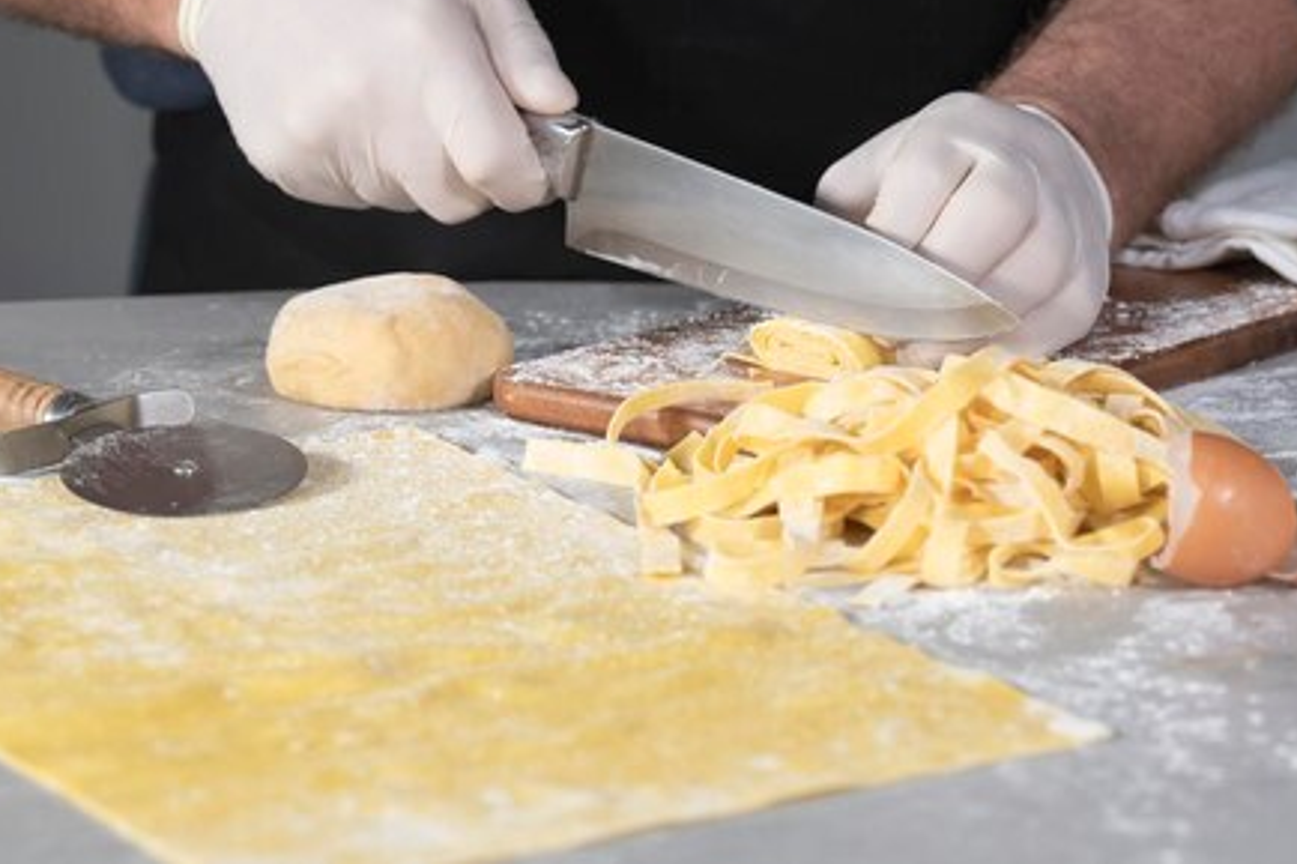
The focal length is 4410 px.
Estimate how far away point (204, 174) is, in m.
2.293
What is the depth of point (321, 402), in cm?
187.3
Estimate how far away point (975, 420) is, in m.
1.705
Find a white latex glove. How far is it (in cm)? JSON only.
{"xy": [369, 52], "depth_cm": 194.7}
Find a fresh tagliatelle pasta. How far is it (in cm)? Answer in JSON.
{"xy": [898, 470], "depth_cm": 168.3}
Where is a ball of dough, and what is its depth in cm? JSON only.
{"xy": [387, 345], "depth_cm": 185.2}
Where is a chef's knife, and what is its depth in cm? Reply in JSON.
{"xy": [745, 237], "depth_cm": 187.9}
